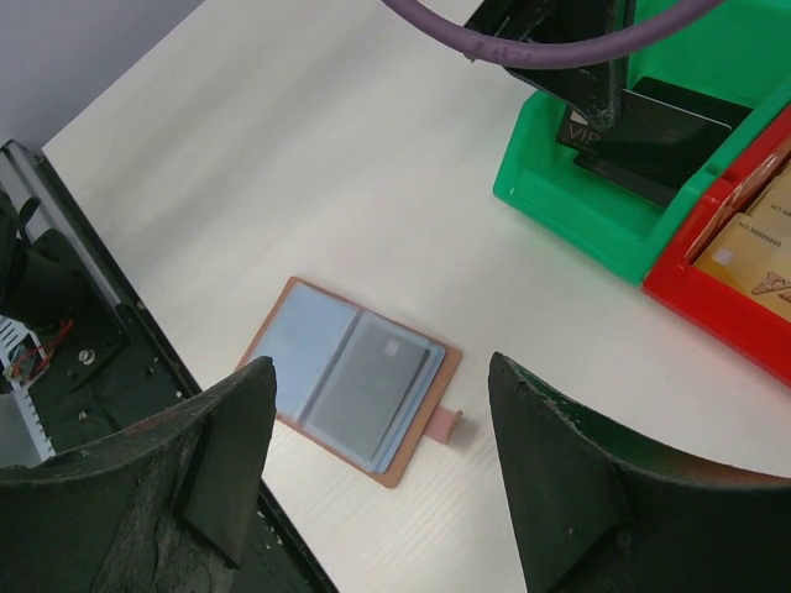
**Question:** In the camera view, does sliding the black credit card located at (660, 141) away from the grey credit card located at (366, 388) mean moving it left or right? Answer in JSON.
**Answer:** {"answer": "right"}

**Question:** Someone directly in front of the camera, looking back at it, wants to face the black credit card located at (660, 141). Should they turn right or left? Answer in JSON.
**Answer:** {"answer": "left"}

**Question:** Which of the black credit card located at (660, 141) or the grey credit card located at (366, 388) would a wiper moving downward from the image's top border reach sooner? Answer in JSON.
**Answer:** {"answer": "the black credit card"}

